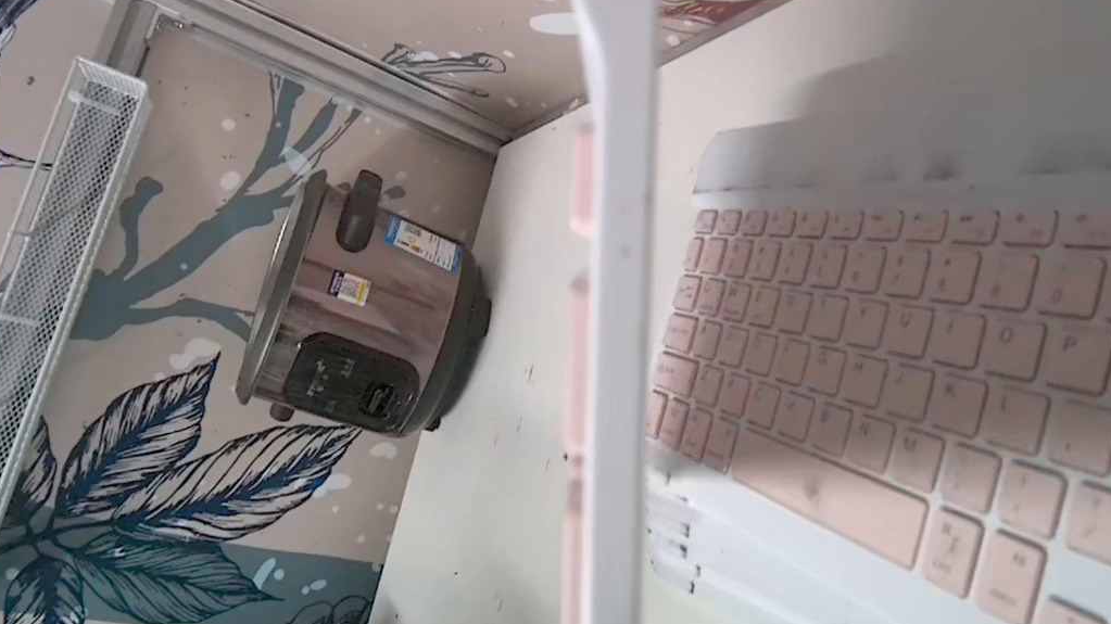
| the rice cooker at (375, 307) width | 18.2 centimetres |
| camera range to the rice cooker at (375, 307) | 60.1 centimetres |
